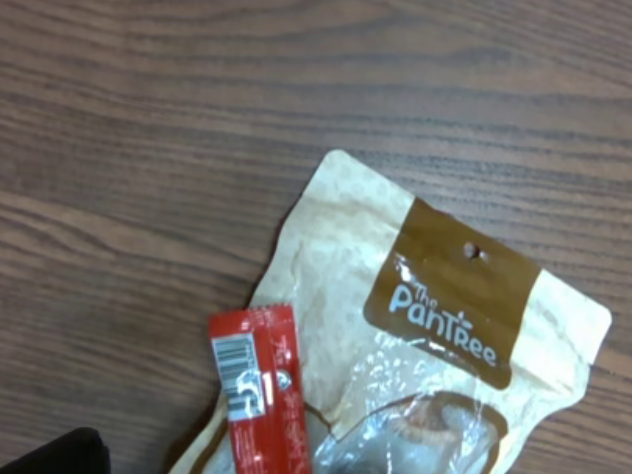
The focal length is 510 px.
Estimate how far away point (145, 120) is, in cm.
21.2
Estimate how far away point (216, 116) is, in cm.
21.6
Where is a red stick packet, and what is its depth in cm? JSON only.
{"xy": [266, 451], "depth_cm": 19.3}
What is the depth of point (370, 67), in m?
0.225
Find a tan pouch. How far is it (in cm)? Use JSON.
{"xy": [445, 311], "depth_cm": 21.0}
